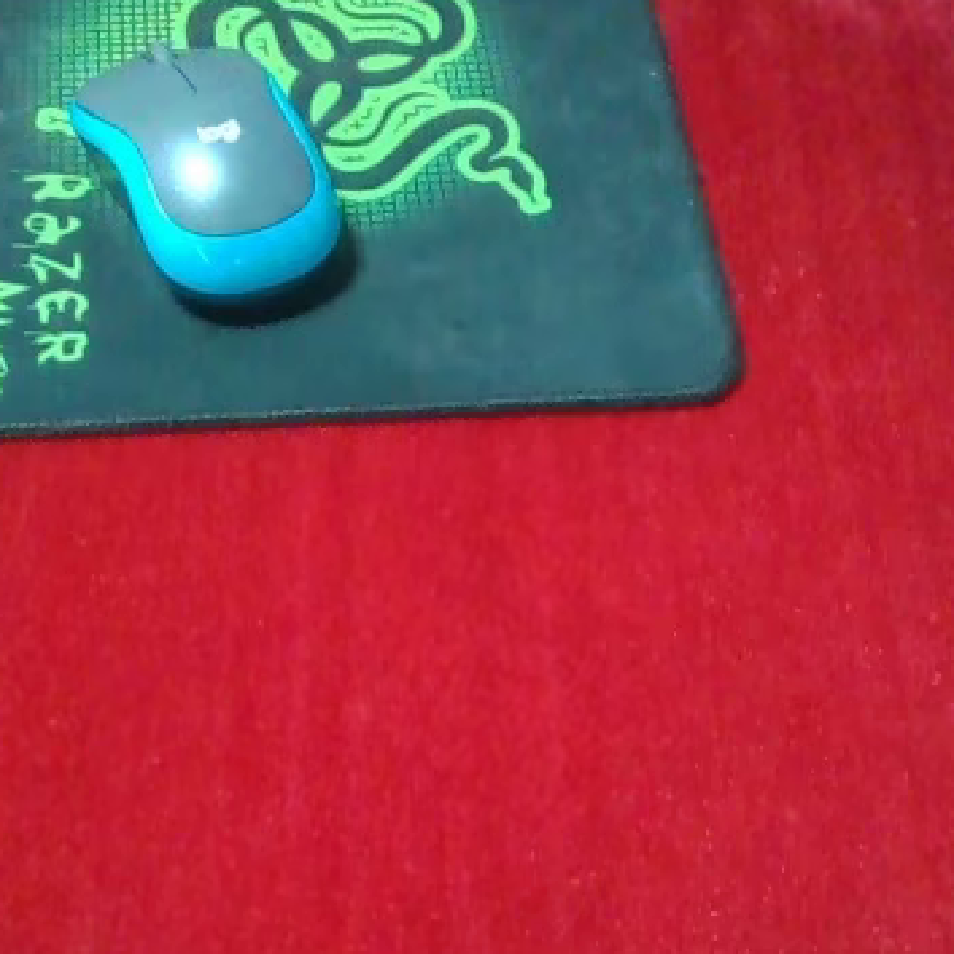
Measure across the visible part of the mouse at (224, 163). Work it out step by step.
Real size ~ 5.2 cm
Edge pixels: (135, 216), (301, 119)
Size in the image = sqrt((301 - 135)**2 + (216 - 119)**2) = 192 px
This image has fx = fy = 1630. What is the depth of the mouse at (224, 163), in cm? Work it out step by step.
Distance = focal length * real size / size in the image = 1630 * 5.2 / 192 = 44.1 cm
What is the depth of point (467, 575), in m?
0.41
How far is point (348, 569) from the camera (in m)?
0.41
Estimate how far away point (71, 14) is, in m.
0.51
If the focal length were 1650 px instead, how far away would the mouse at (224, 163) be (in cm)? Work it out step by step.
Distance = focal length * real size / size in the image = 1650 * 5.2 / 192 = 44.7 cm
